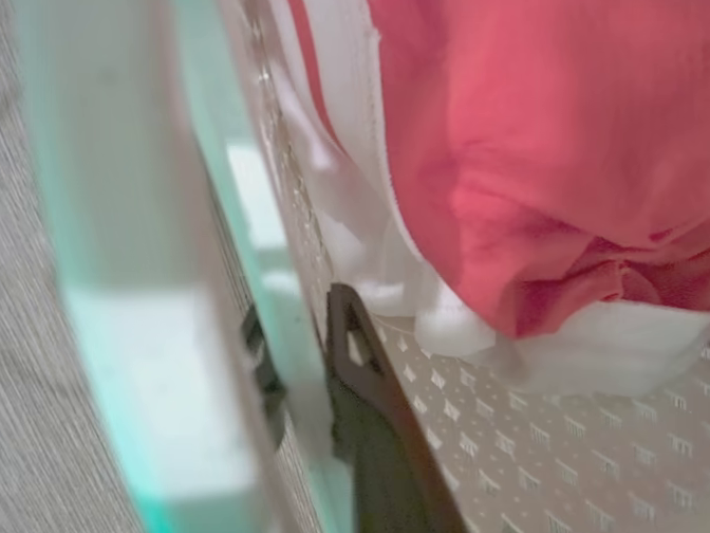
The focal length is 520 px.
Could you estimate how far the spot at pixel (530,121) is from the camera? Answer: 5.7 inches.
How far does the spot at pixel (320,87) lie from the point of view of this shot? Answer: 5.1 inches.
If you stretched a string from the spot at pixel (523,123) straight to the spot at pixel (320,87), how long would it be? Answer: 2.3 inches.
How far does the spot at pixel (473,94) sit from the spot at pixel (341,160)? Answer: 1.6 inches.
